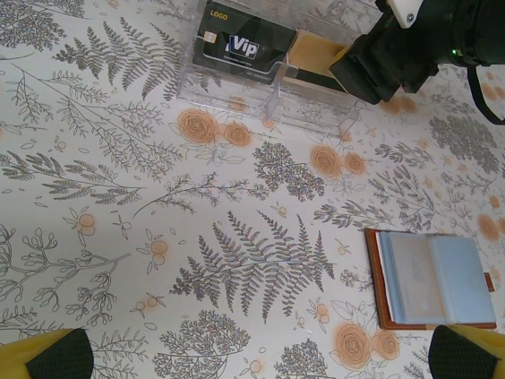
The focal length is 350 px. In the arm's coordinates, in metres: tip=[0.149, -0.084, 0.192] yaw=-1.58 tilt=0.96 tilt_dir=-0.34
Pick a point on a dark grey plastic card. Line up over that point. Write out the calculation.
Dark grey plastic card: pixel (236, 46)
Where the gripper would land: (150, 364)
Error right in the image ≈ 0.040 m
Error up in the image ≈ 0.277 m
Image right, in the arm's axes = (cos(yaw), sin(yaw)) = (cos(-1.58), sin(-1.58)) = (-0.009, -1.000)
Image up, in the arm's axes = (-sin(yaw), cos(yaw)) = (1.000, -0.009)
Move = error right × image right + error up × image up = 0.040 × (-0.009, -1.000) + 0.277 × (1.000, -0.009) = (0.277, -0.042) m
Target = tip + move = (0.149, -0.084) + (0.277, -0.042) = (0.426, -0.126) m
Distance to move = √(0.277² + (-0.042)²) = 0.280 m
Already lined up (within 0.02 m)? 0.280 ≥ 0.02, so no
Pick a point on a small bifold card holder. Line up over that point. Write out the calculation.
Small bifold card holder: pixel (429, 280)
Where the gripper would land: (150, 364)
Error right in the image ≈ 0.276 m
Error up in the image ≈ 0.082 m
Image right, in the arm's axes = (cos(yaw), sin(yaw)) = (cos(-1.58), sin(-1.58)) = (-0.009, -1.000)
Image up, in the arm's axes = (-sin(yaw), cos(yaw)) = (1.000, -0.009)
Move = error right × image right + error up × image up = 0.276 × (-0.009, -1.000) + 0.082 × (1.000, -0.009) = (0.080, -0.277) m
Target = tip + move = (0.149, -0.084) + (0.080, -0.277) = (0.229, -0.361) m
Distance to move = √(0.080² + (-0.277)²) = 0.288 m
Already lined up (within 0.02 m)? 0.288 ≥ 0.02, so no
